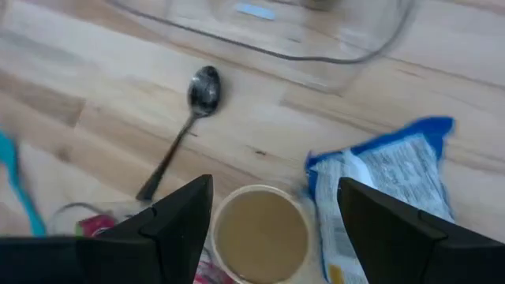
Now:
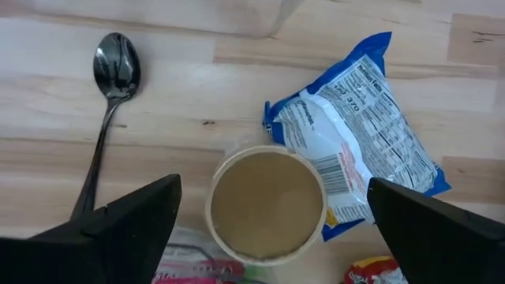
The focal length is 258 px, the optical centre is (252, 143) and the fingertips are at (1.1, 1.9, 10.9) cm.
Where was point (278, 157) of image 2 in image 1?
[281, 201]
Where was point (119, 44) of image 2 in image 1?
[209, 76]
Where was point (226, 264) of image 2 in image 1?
[221, 274]
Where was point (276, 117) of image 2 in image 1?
[314, 166]
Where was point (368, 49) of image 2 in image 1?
[427, 128]
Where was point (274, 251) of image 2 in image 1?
[256, 277]
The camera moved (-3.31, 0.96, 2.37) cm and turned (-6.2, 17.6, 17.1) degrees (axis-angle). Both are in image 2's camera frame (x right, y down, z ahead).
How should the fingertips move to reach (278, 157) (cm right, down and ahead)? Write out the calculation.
Match in image 1: (281, 201)
Lens distortion: small
Without the rotation = (281, 201) rotated by (6.2, -17.6, -17.1) degrees = (214, 173)
Disparity in x = 214 - 278 = -64 px
Pixels from centre = 214 - 252 = -38 px
Depth = (focal length × move right - pixels from centre × move ahead) / disparity = (258 × (-3.31) - (-38) × 2.37) / (-64) = (-853.98 - (-90.06)) / (-64) = -763.92 / (-64) = 11.9 cm
Right of the camera = (x - centre x) × depth / focal length = (278 - 252) × 11.9 / 258 = 1.2 cm
Down from the camera = (y - centre y) × depth / focal length = (157 - 143) × 11.9 / 258 = 0.6 cm
From the fingertips = (right, down, depth) - fingertips = (1.2, 0.6, 11.9) - (1.1, 1.9, 10.9) = (0.1, -1.3, 1.0) cm
Between the fingers? maybe
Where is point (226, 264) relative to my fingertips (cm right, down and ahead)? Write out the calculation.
Match in image 1: (221, 274)
Lens distortion: small
Without the rotation = (221, 274) rotated by (6.2, -17.6, -17.1) degrees = (178, 263)
Disparity in x = 178 - 226 = -48 px
Pixels from centre = 178 - 252 = -74 px
Depth = (focal length × move right - pixels from centre × move ahead) / disparity = (258 × (-3.31) - (-74) × 2.37) / (-48) = (-853.98 - (-175.38)) / (-48) = -678.6 / (-48) = 14.1 cm
Right of the camera = (x - centre x) × depth / focal length = (226 - 252) × 14.1 / 258 = -1.4 cm
Down from the camera = (y - centre y) × depth / focal length = (264 - 143) × 14.1 / 258 = 6.6 cm
From the fingertips = (right, down, depth) - fingertips = (-1.4, 6.6, 14.1) - (1.1, 1.9, 10.9) = (-2.5, 4.7, 3.2) cm
Between the fingers? no
